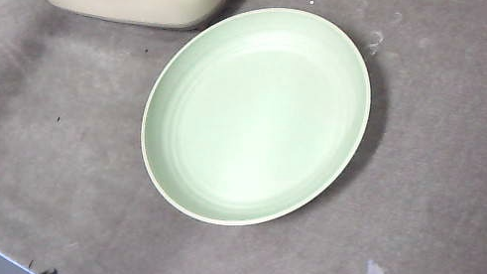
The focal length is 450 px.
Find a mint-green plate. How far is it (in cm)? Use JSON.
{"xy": [258, 107], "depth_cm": 38.8}
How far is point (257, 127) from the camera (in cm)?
38.2
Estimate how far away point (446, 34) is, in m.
0.35
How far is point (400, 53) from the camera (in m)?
0.36
